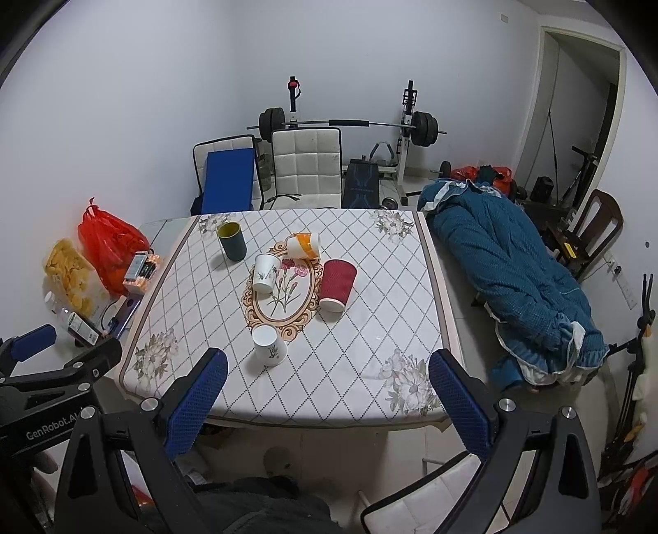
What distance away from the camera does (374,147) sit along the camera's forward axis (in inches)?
88.79

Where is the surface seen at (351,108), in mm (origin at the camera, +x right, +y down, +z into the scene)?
(227, -1589, 1960)

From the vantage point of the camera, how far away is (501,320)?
1.046 m

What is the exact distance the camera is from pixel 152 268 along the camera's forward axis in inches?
26.88

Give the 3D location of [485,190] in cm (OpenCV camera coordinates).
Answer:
(127.8, -71.4, 166.2)

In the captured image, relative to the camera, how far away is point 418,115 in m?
1.710

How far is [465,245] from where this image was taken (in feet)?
4.544

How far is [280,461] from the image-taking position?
941 millimetres

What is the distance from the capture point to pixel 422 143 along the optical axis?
1849mm

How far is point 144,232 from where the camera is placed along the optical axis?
88.4 cm

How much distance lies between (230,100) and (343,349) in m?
2.072

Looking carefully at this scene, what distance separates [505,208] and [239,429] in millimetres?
2187

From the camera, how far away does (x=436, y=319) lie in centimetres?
60.3

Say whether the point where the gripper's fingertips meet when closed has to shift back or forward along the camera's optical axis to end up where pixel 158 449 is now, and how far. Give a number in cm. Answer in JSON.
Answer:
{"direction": "back", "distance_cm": 7.6}

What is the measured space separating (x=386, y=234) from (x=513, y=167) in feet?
9.072

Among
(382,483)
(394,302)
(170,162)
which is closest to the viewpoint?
(394,302)

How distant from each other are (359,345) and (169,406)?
522 millimetres

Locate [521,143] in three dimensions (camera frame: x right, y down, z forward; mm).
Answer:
(2242, -1563, 1957)

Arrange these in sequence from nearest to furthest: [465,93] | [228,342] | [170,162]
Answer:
1. [228,342]
2. [170,162]
3. [465,93]

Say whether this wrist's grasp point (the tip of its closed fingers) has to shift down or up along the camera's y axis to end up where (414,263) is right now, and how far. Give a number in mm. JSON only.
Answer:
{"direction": "up", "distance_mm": 84}

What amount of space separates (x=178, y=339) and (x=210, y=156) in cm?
116.1

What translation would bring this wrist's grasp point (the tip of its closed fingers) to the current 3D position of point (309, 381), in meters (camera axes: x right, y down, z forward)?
(-0.039, 0.184, 0.386)

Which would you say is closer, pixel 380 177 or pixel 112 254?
pixel 112 254

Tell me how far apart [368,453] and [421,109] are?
2707 mm

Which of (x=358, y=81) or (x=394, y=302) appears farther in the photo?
(x=358, y=81)

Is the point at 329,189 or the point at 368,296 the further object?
the point at 329,189

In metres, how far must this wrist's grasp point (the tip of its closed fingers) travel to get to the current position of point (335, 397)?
0.419
